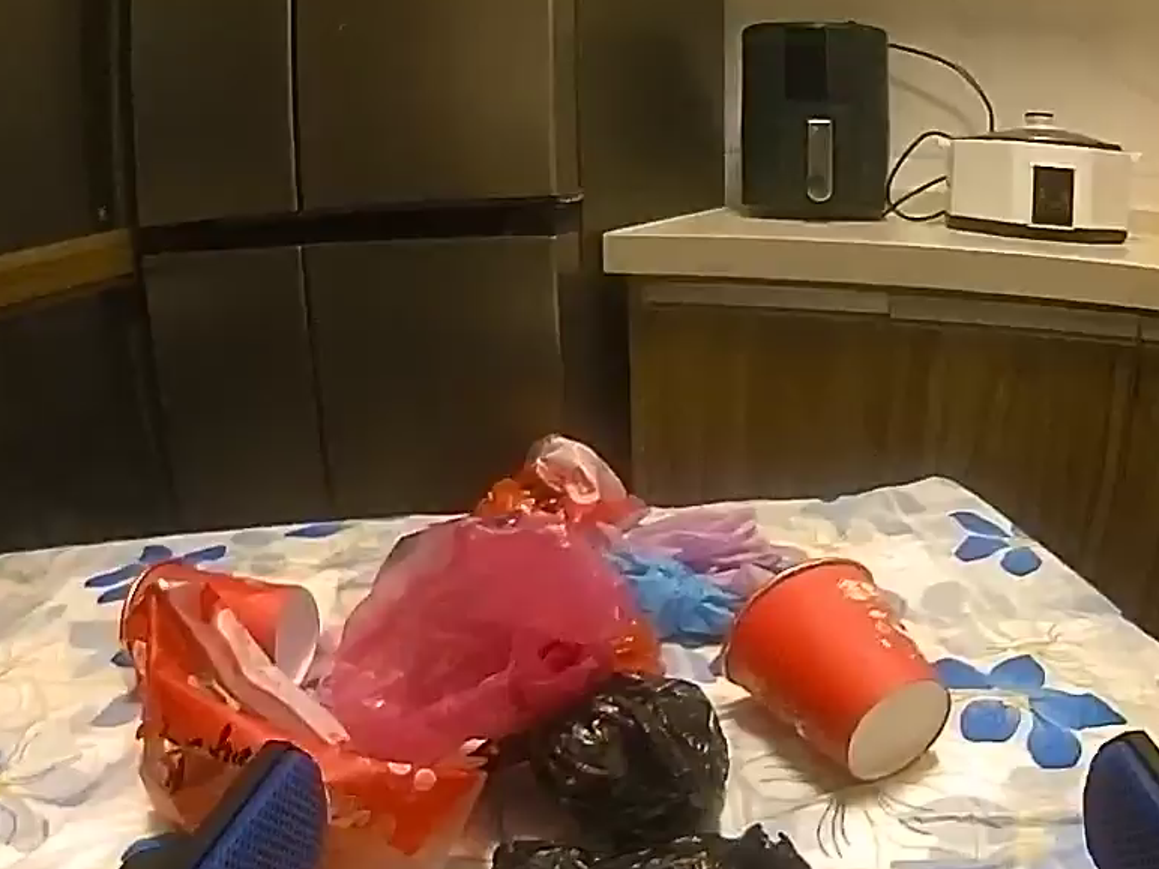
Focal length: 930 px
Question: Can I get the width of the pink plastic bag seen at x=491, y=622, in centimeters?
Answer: 8.0 centimeters.

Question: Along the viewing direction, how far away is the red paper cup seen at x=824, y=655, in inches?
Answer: 14.6 inches.

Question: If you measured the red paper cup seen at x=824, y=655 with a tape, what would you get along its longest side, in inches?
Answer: 3.8 inches.

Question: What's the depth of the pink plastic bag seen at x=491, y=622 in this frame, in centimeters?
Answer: 32.1 centimeters.

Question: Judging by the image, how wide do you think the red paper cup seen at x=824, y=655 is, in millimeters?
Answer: 63 millimeters.

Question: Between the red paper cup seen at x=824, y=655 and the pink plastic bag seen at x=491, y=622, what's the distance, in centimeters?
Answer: 13.5 centimeters.

